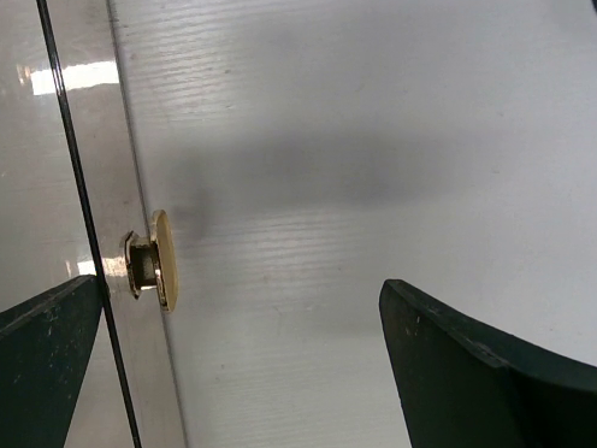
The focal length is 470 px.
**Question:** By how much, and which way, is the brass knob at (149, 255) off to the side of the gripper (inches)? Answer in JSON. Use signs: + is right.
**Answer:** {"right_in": -1.4}

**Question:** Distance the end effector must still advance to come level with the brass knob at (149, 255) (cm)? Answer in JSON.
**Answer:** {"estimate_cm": 2.0}

